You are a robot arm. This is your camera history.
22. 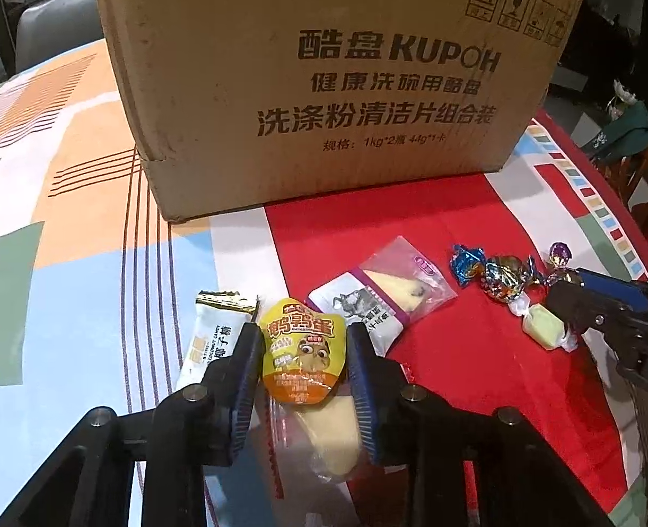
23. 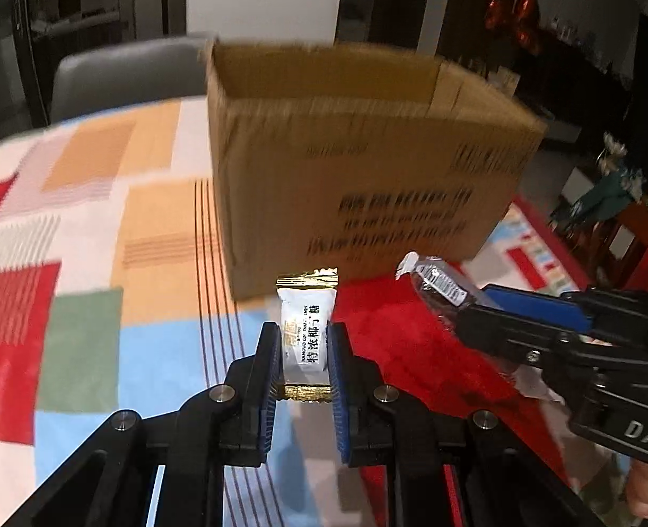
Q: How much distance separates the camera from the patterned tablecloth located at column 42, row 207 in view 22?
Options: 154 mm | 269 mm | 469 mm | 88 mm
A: 154 mm
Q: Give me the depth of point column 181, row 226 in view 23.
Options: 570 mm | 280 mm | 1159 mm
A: 280 mm
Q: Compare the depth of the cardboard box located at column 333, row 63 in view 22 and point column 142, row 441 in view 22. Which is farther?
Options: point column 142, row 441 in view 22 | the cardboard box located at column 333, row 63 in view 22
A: the cardboard box located at column 333, row 63 in view 22
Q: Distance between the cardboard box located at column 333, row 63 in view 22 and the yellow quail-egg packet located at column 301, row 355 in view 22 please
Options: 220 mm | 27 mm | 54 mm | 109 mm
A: 109 mm
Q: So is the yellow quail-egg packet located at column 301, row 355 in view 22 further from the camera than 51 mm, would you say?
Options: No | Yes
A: Yes
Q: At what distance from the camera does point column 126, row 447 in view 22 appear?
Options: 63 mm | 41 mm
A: 63 mm
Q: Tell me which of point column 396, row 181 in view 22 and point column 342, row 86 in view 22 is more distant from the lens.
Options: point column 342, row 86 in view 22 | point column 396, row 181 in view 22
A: point column 396, row 181 in view 22
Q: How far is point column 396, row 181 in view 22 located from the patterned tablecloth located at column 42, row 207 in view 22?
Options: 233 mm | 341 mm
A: 233 mm
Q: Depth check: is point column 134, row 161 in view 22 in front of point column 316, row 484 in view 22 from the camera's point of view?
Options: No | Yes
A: No
